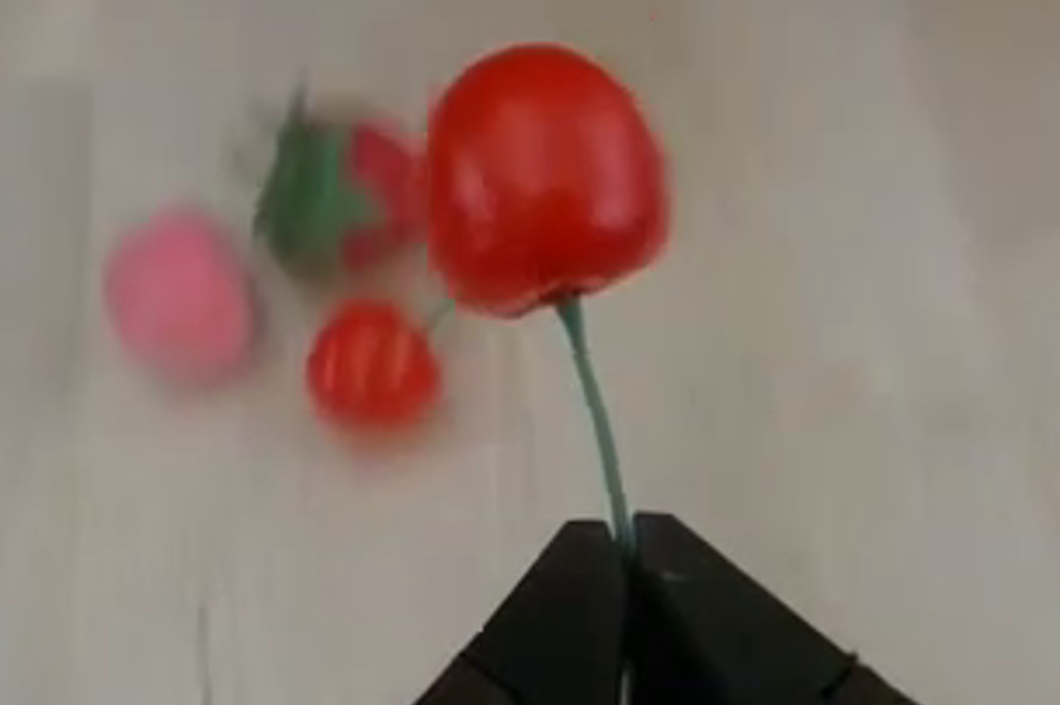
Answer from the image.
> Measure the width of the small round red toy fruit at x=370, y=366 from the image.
About 2.4 cm.
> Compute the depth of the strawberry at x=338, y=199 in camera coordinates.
About 21.8 cm.
